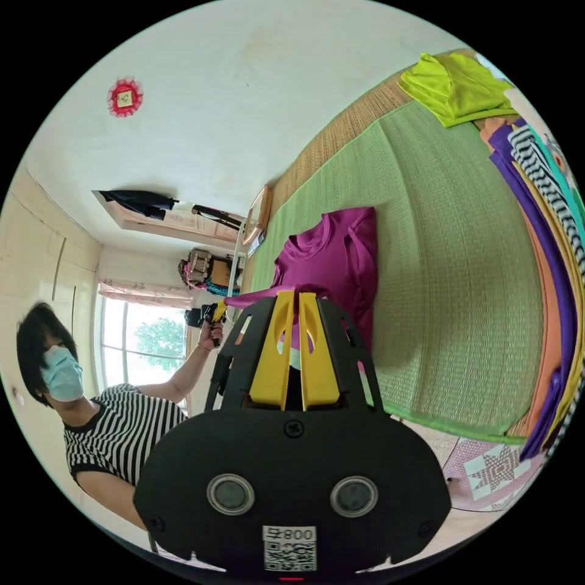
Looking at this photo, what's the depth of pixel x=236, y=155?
0.794 m.

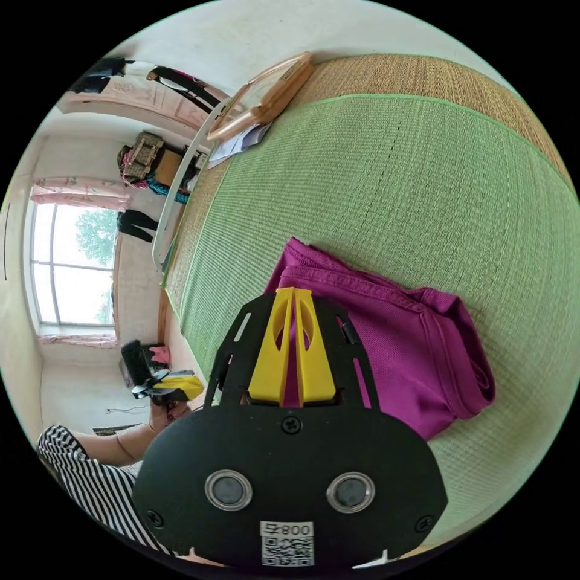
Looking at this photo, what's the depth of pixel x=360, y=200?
0.185 m.

